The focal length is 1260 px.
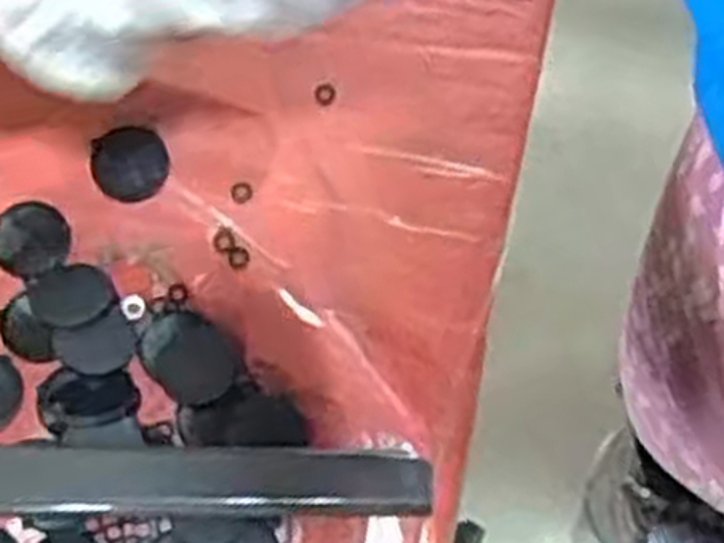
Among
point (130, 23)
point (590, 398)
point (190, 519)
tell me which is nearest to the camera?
point (130, 23)

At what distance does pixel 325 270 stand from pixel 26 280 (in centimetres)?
13.4

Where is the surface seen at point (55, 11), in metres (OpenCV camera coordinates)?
(-0.099, -0.084, 0.426)

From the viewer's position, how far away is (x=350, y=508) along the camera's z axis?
537 mm

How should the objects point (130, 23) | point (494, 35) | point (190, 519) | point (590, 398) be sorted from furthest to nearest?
1. point (590, 398)
2. point (494, 35)
3. point (190, 519)
4. point (130, 23)

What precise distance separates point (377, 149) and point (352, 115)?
20 millimetres

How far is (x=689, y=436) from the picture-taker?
0.740 meters

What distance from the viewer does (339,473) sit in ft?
1.770

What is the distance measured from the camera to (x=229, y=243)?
1.903 ft

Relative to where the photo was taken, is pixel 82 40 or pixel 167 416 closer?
pixel 82 40

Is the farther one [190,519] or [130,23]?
[190,519]

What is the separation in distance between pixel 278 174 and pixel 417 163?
2.52 inches

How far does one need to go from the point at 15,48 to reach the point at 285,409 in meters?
0.195

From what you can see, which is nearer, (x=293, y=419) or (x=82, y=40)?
(x=82, y=40)

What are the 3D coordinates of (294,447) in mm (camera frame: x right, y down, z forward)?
(-29, 76, 544)

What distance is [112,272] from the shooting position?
0.584 m

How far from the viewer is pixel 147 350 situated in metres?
0.565

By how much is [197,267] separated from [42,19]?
0.567 feet

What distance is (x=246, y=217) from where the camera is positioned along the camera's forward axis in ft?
1.913

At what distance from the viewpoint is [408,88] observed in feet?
1.966

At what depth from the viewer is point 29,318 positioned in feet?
1.894

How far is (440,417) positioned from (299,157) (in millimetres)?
137

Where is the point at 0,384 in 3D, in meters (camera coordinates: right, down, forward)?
(-0.158, 0.050, 0.571)
